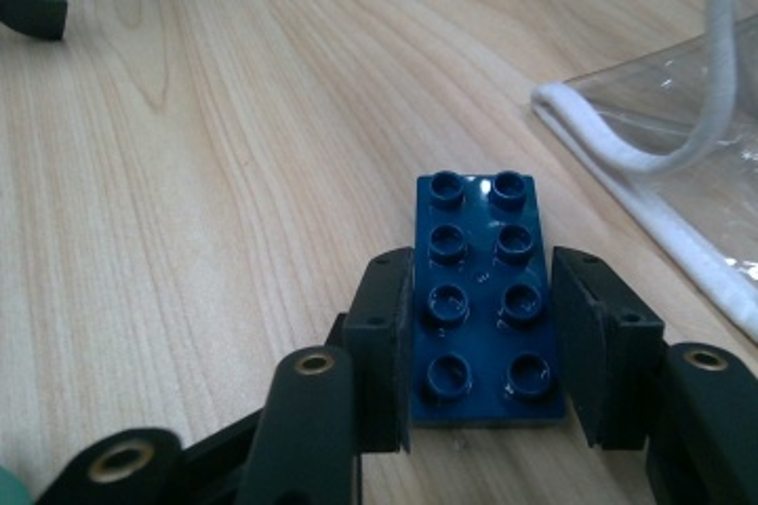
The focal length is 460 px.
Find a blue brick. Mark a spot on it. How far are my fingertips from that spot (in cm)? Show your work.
Where the fingertips would meet: at (481, 279), depth ≈ 11.2 cm
Blue brick: at (483, 295), depth ≈ 9.3 cm
Ahead = object depth − fingertip depth = 9.3 − 11.2 = -1.9 cm
Right of the fingertips ≈ -0.1 cm
Down from the fingertips ≈ 0.2 cm
Total distance = √(ahead² + right² + down²) = √((-1.9)² + (-0.1)² + 0.2²) = 1.9 cm
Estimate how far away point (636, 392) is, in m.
0.071
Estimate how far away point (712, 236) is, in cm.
12.6
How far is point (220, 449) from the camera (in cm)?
6.1
